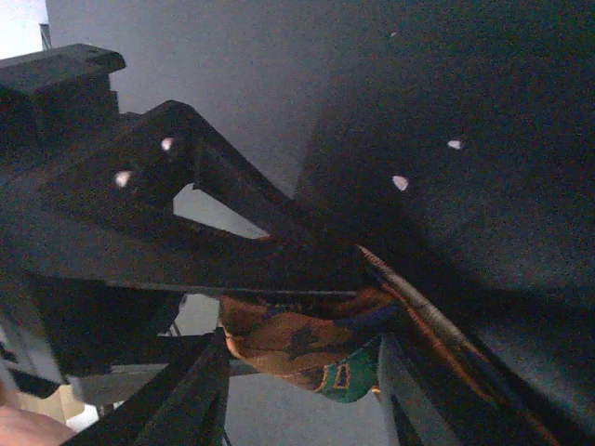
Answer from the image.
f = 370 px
Prompt: Which is the closer of the two, the point at (483, 406) or the point at (313, 36)?
(a) the point at (313, 36)
(b) the point at (483, 406)
Response: b

Prompt: Depth estimate for the point at (192, 98), please.
(a) 5.7 cm
(b) 3.1 cm
(c) 10.3 cm
(d) 18.8 cm
Response: d

Prompt: Given the point at (369, 67) and the point at (320, 204), return the one farther from the camera.
(a) the point at (369, 67)
(b) the point at (320, 204)
Response: b

Prompt: Please tell me the depth of the point at (566, 173) as seen from the camera.
(a) 23.1 cm
(b) 10.1 cm
(c) 6.7 cm
(d) 15.3 cm
Response: c

Prompt: What is the distance between the camera and the point at (159, 277)?
(a) 13.7 cm
(b) 8.1 cm
(c) 23.2 cm
Response: b

